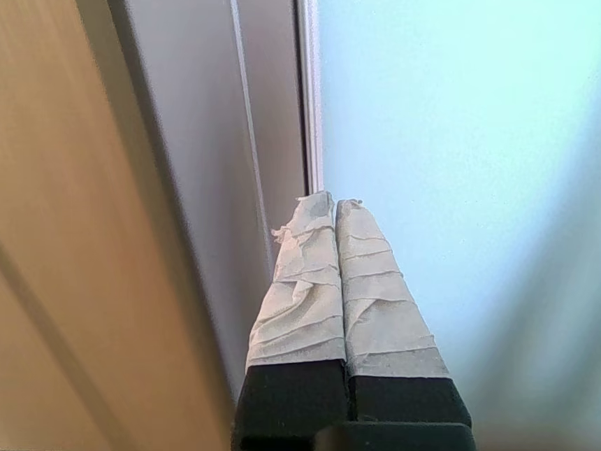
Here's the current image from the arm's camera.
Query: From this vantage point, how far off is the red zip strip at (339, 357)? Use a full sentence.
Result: There isn't a red zip strip in this view.
Query: Is there a grey upright strip in view? (Y/N)
Result: Y
Query: How much distance separates the camera from the surface at (205, 117)? Use a full sentence.
Result: Seen from the camera, the surface at (205, 117) lies at a depth of 45.2 centimetres.
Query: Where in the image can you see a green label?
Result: I can't tell, because I don't see any green label.
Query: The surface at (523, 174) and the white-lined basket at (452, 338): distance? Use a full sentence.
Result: This photo doesn't show any white-lined basket.
Query: What's the range from the camera to the surface at (314, 178)? Use a full sentence.
Result: The surface at (314, 178) sits 50.0 centimetres from the camera.
